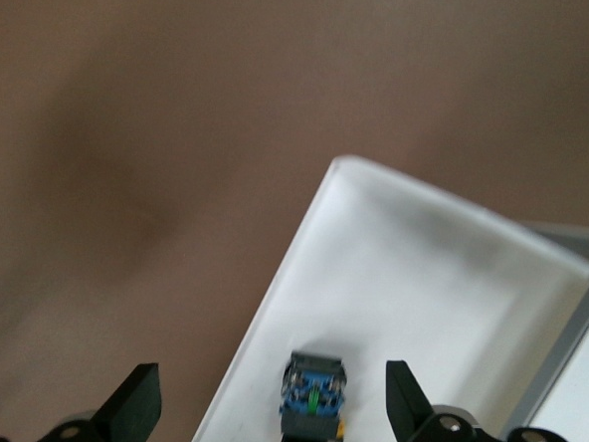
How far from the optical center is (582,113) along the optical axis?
429mm

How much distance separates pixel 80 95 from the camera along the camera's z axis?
0.44m

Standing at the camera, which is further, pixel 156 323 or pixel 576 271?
pixel 156 323

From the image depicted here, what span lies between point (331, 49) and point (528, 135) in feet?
0.80

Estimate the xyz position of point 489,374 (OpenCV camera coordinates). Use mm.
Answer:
(143, 113, 278)

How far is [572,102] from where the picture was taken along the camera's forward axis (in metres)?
0.43

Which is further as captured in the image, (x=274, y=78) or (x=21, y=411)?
(x=21, y=411)

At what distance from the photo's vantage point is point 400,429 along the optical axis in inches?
4.98

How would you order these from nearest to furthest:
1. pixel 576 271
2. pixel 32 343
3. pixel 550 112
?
pixel 576 271
pixel 550 112
pixel 32 343

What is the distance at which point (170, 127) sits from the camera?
1.454ft

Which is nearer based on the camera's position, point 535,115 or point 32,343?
point 535,115

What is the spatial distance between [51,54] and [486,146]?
506 millimetres

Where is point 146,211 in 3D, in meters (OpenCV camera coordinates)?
(-0.173, -0.011, 0.452)

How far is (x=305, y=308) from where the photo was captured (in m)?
0.27

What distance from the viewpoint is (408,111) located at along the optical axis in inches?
17.11

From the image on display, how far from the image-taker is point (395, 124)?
437 mm

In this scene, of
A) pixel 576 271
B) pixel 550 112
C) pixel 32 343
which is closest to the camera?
pixel 576 271

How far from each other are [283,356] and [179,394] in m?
0.26

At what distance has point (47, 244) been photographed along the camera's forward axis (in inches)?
18.08

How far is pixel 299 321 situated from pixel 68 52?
1.340ft

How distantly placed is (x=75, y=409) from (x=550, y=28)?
71.7 centimetres

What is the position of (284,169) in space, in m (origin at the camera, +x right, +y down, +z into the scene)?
(-0.012, -0.059, 0.445)

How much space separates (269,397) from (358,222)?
144mm
